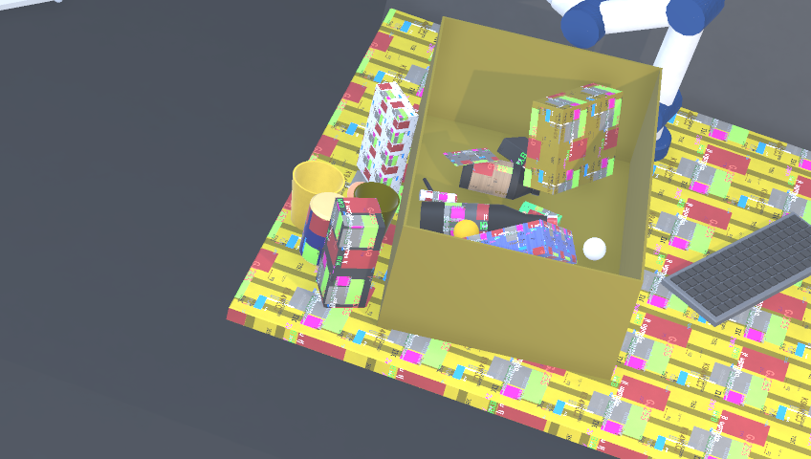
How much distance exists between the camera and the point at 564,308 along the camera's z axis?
515.7 centimetres

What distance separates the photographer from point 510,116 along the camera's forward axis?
5669 mm

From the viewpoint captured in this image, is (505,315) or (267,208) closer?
(505,315)

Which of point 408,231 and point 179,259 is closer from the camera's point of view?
point 408,231

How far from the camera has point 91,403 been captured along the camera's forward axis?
20.338 ft

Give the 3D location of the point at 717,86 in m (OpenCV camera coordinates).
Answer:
(0.577, -0.264, 5.821)

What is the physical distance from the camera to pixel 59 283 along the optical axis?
6.45m

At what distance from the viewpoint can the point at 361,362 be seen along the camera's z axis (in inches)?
203.91

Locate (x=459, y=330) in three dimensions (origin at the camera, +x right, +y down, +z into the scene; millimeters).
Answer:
(89, 167, 5213)

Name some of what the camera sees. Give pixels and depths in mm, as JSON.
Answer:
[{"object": "bottle", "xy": [477, 213], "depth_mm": 5323}]

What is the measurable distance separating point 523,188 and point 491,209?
0.678 feet

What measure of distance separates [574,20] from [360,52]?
1.74 metres

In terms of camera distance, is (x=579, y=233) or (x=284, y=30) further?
(x=284, y=30)

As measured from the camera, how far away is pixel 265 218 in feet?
22.10

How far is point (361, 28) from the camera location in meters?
7.33

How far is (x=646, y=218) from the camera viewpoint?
5.24m

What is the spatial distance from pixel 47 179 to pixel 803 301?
74.54 inches

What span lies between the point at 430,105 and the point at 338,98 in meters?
1.45
